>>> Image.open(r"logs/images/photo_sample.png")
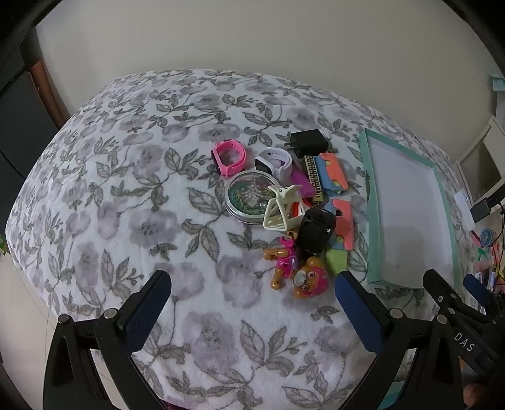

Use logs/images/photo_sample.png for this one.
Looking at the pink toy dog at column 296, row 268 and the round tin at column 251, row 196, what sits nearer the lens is the pink toy dog.
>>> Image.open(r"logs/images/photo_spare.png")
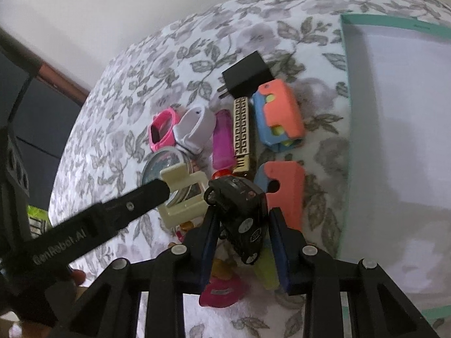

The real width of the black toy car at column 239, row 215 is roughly 2.8 cm.
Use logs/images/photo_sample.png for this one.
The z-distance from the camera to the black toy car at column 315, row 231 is 18.8 cm.
